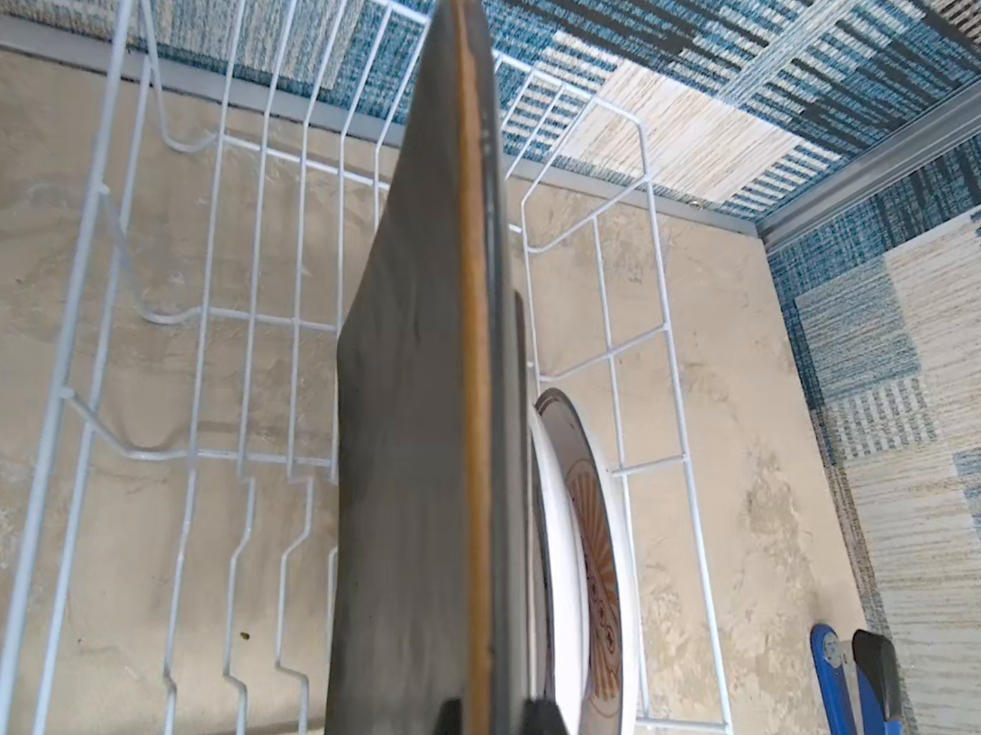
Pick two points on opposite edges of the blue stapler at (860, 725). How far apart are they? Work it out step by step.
Physical size: about 5.9 cm
Edge pixels: (831, 732), (900, 716)
Apparent size = sqrt((900 - 831)^2 + (732 - 716)^2) = 71 px
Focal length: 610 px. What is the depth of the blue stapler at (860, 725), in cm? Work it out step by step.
Distance from the camera = focal length * physical size / apparent size = 610 * 5.9 / 71 = 50.7 cm
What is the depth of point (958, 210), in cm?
61.7
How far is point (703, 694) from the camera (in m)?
0.484
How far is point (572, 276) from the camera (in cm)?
54.3
